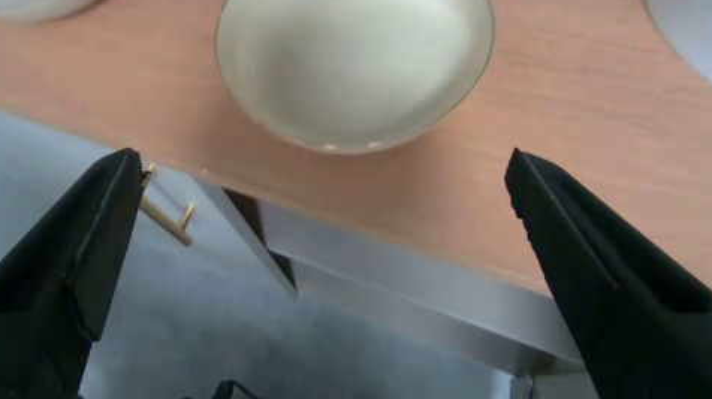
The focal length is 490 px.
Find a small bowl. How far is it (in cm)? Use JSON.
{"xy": [355, 29], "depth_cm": 29.8}
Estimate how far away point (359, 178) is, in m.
0.262
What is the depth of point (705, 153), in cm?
23.4
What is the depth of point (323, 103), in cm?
28.3
